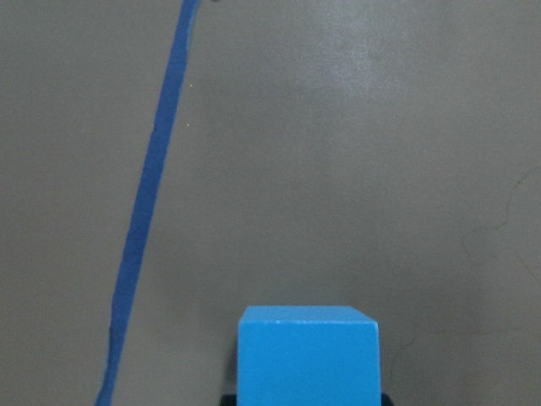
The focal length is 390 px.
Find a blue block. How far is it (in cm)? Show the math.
Location: (307, 355)
Opposite edges: (238, 356), (378, 356)
Span in pixels = 378 - 238 = 140 px
True span ≈ 4.9 cm
Distance = focal length · true span / span in pixels = 390 · 4.9 / 140 = 13.7 cm
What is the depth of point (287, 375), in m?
0.14
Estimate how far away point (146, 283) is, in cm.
18.6
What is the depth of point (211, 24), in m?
0.20
